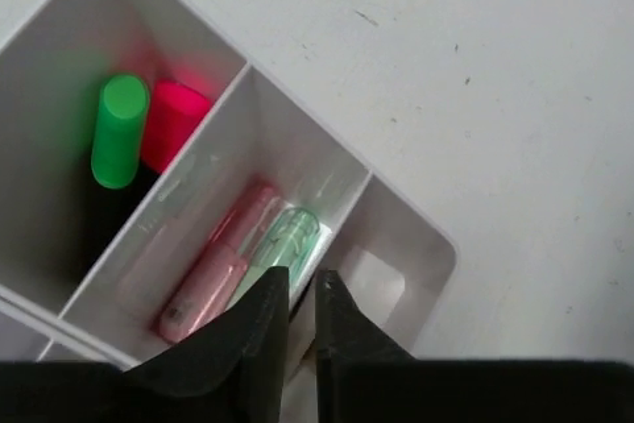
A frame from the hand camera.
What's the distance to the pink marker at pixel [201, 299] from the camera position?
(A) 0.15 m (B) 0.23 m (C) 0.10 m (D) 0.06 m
B
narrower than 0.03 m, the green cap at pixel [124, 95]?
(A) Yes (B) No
A
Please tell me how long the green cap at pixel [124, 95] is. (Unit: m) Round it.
0.04 m
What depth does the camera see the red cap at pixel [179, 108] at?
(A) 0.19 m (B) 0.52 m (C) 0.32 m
A
